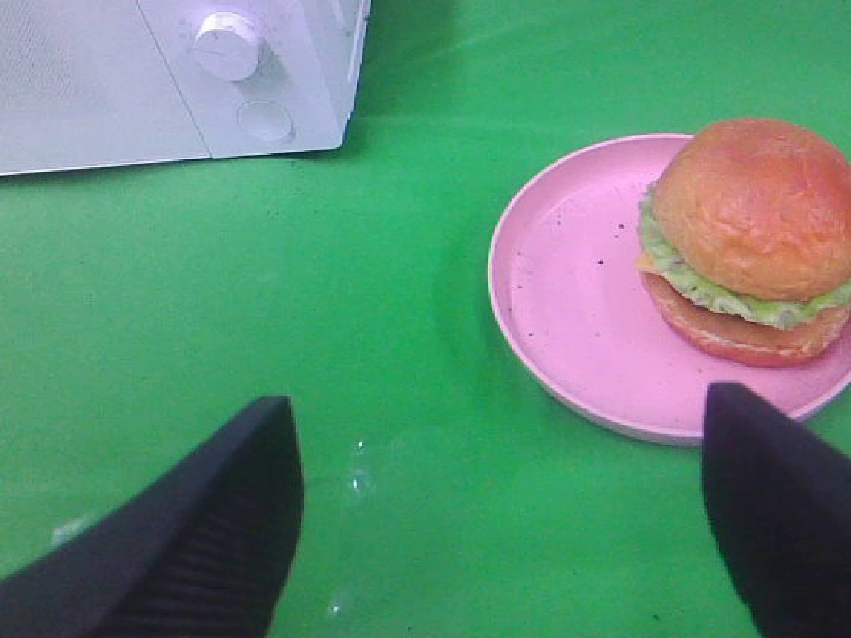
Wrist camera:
Prompt: i need the depth for the round pink plate at (x=586, y=309)
I need it in cm.
Response: around 42.5 cm

Prompt: fingers to the burger at (x=761, y=240) how far
I need it in cm.
Response: around 24.6 cm

Prompt: Is the target, the round pink plate at (x=586, y=309), left or right of where the fingers are?
Response: right

